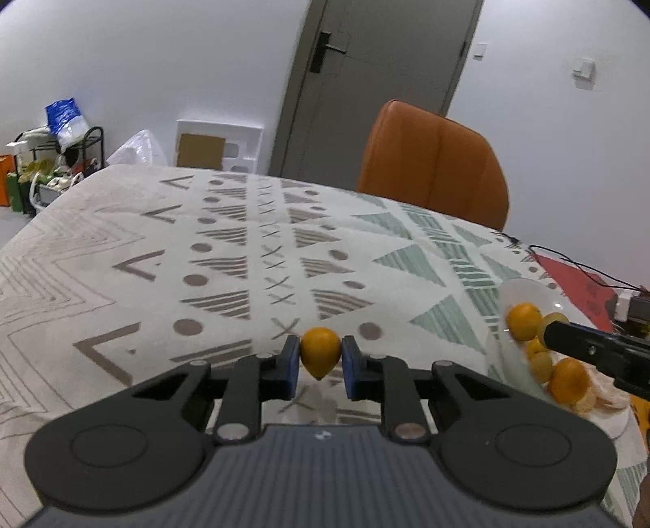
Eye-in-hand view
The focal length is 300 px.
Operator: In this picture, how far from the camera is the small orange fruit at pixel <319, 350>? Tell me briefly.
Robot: About 13.2 centimetres from the camera.
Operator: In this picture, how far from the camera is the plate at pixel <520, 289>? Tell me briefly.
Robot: About 27.0 centimetres from the camera.
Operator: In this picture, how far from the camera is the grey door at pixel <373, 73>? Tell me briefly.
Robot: About 130.1 centimetres from the camera.
